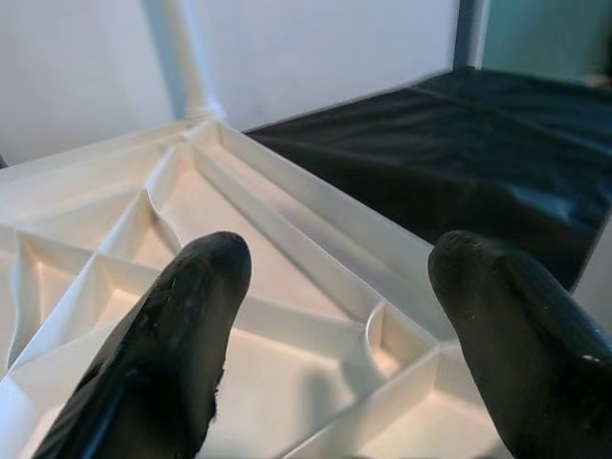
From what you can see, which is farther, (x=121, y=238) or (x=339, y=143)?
(x=339, y=143)

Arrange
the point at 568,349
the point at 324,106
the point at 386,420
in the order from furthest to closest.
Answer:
1. the point at 324,106
2. the point at 386,420
3. the point at 568,349

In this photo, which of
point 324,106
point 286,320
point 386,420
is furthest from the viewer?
point 324,106

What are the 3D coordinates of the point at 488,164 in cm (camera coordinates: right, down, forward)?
(18.1, -6.4, 39.1)

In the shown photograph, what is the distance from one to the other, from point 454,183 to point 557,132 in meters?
0.194

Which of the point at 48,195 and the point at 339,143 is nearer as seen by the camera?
the point at 48,195

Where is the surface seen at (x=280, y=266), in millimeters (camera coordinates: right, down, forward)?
(-18, 24, 245)

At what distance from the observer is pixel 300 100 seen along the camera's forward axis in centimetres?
62.6

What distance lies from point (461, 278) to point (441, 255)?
0.036 ft

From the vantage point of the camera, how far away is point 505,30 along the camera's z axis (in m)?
0.829

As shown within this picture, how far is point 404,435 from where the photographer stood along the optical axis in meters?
0.156

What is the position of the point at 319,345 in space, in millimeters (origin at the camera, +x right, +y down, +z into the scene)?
(5, 59, 194)

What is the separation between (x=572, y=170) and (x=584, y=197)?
0.057 m

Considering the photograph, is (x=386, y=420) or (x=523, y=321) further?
(x=386, y=420)

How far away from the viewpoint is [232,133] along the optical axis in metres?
0.415

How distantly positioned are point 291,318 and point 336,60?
541mm

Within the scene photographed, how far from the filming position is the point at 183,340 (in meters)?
0.061

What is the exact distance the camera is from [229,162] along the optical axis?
0.384 meters

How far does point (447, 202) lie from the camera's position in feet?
1.079

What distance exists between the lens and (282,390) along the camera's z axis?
0.582 ft

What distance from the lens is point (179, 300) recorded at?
6.6cm

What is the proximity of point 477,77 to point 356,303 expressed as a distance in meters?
0.673

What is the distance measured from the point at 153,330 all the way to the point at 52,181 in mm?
366
